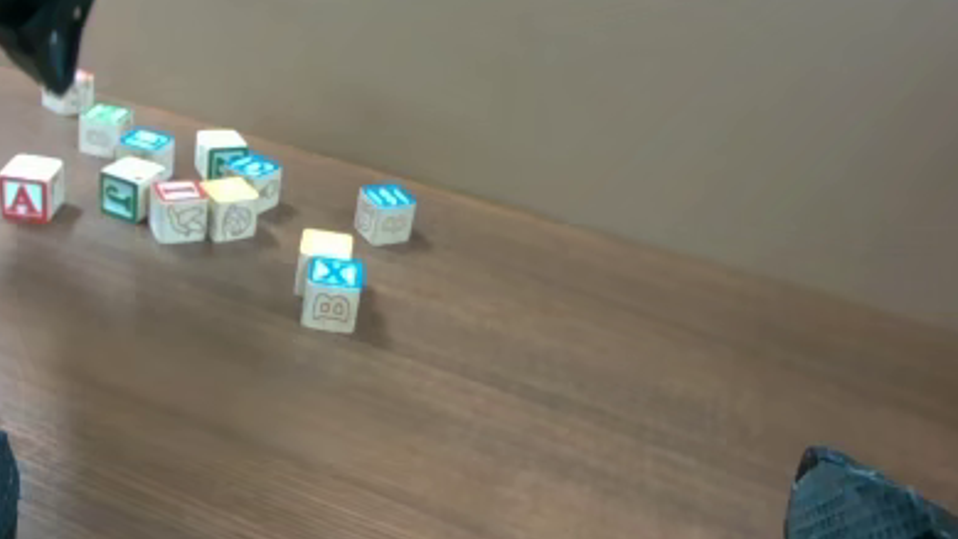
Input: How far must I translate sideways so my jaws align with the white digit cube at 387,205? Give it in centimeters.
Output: Left by 1.4 cm.
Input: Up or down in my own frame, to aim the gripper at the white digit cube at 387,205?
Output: Down.
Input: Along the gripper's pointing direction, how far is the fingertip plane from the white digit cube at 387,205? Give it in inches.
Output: About 16.4 in.
